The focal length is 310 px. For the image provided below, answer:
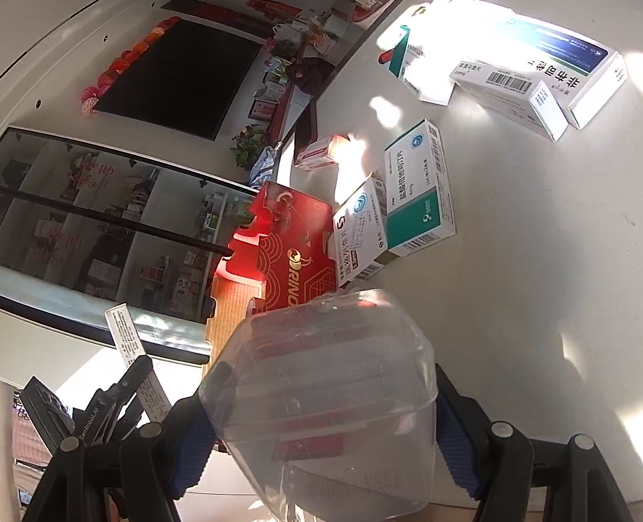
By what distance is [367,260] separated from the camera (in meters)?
0.258

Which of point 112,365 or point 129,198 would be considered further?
point 129,198

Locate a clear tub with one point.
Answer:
(327,398)

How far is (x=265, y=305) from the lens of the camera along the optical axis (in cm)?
26.2

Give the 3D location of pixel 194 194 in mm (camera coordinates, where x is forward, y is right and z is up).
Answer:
(1767, -789, 429)

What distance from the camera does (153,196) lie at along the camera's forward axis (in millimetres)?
1548

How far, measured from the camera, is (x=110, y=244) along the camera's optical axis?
133.7cm

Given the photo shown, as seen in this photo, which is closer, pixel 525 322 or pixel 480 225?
pixel 525 322

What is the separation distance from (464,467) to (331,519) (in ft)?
0.204

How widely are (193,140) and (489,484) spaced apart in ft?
7.823

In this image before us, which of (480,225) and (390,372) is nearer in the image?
(390,372)

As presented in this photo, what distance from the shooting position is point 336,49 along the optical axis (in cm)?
269.6

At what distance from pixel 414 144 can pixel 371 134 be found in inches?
4.86

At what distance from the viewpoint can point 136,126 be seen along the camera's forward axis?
1.775 metres

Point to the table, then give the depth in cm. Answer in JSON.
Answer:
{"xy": [576, 274], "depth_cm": 11.4}

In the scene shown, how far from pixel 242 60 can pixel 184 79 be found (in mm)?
804

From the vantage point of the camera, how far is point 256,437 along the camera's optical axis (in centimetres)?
7.9

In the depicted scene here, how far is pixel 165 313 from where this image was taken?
1.402m

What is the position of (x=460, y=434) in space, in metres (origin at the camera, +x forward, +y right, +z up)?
(0.071, 0.040, -0.049)
